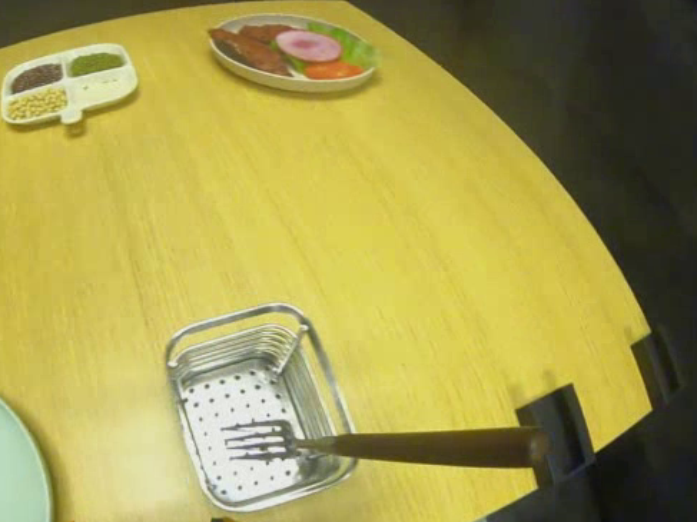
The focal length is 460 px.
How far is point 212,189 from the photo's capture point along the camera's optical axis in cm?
40.0

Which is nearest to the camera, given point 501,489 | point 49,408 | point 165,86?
point 49,408

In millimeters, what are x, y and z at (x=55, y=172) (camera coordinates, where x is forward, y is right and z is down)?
(374, -269, -110)

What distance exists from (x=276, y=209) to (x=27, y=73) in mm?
408

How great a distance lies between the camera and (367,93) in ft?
1.80

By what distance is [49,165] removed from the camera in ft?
1.24

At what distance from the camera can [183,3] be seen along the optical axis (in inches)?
24.26

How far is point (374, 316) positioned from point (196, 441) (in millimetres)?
172

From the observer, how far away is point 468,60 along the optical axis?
0.65 meters

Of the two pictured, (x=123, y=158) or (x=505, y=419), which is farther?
(x=123, y=158)

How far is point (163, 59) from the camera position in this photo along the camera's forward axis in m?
0.52

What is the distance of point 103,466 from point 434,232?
358 mm

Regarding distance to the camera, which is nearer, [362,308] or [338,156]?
[362,308]

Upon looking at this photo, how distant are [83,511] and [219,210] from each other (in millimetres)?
294

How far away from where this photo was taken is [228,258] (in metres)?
0.36

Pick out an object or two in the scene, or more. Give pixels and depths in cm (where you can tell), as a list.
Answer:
- divided snack dish (69,83): 44.3 cm
- wire cutlery holder (315,365)
- fork (372,444)

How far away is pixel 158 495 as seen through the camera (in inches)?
9.26

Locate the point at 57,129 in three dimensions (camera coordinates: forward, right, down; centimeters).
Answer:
(41.0, -29.1, -17.9)
